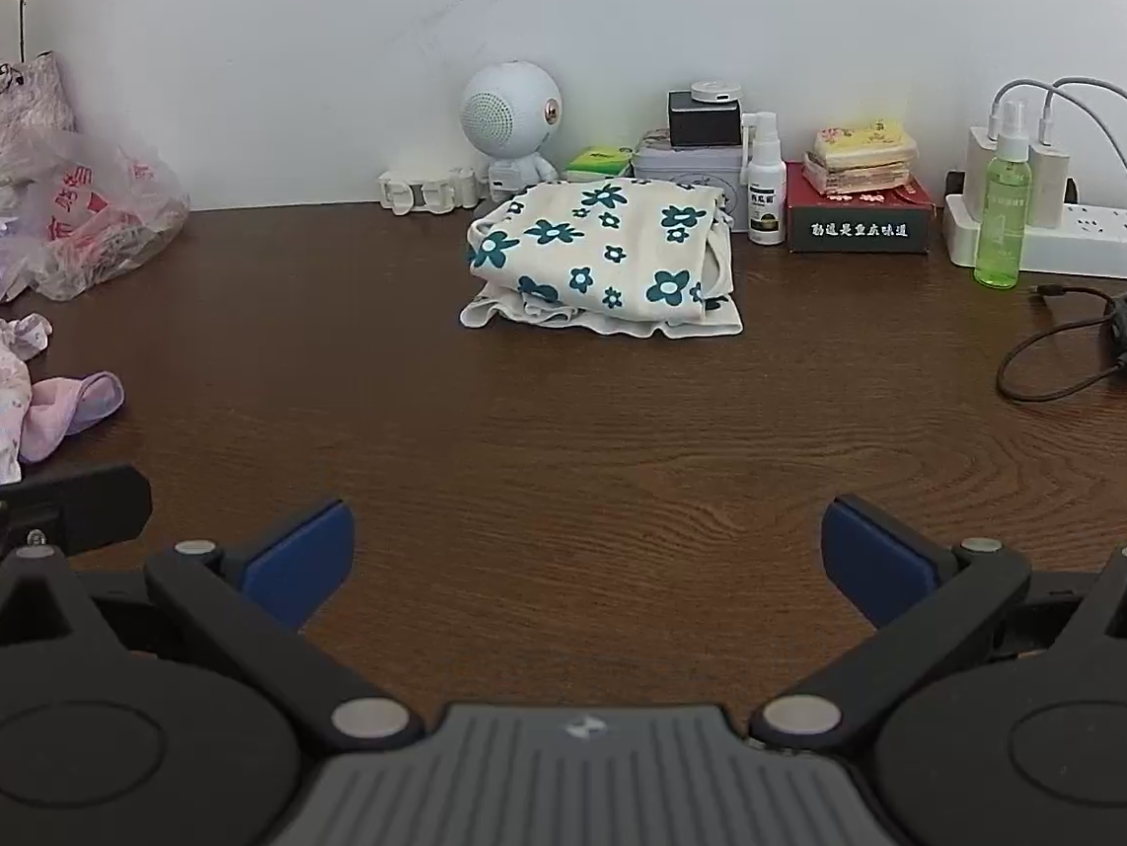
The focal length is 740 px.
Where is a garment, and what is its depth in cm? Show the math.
Location: (625, 255)
Edge pixels: (469, 247), (729, 262)
Span in the image = √((729 − 469)² + (262 − 247)²) = 260 px
Physical span ≈ 15.8 cm
Depth = focal length × physical span / span in the image = 740 × 15.8 / 260 = 45.0 cm
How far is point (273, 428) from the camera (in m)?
0.393
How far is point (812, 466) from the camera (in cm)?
32.8
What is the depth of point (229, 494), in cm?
34.6
